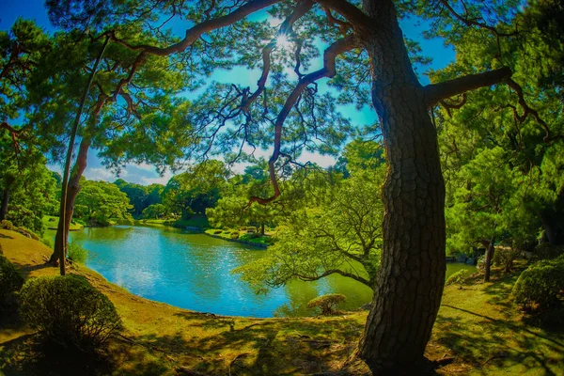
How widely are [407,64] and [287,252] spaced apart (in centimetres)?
700

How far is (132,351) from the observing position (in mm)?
3191

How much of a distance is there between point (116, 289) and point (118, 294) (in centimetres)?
69

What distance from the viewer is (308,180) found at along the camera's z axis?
258 inches

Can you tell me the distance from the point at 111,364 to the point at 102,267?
16324 millimetres

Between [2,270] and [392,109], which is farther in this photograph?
[2,270]

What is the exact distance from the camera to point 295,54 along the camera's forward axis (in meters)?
5.78

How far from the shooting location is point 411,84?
2824 mm

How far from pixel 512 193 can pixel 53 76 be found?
7675 millimetres

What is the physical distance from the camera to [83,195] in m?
37.2

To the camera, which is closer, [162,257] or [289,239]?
[289,239]

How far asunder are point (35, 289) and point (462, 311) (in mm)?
5563

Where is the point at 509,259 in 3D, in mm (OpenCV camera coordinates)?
(5845, 1852, 8336)

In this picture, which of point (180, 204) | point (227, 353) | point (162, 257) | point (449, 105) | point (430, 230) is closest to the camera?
point (430, 230)

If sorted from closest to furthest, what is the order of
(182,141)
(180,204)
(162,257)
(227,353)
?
(227,353), (182,141), (162,257), (180,204)

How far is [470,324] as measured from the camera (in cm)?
420

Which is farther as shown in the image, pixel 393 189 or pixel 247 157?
pixel 247 157

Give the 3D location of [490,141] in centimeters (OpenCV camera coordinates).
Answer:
(588, -131, 915)

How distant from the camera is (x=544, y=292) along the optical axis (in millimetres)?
3990

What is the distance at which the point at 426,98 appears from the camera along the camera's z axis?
2818 millimetres

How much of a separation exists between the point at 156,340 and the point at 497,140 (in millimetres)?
8797

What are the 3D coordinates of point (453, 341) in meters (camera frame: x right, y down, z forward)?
(1.83, 1.64, 3.46)

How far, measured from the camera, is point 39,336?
3033 millimetres
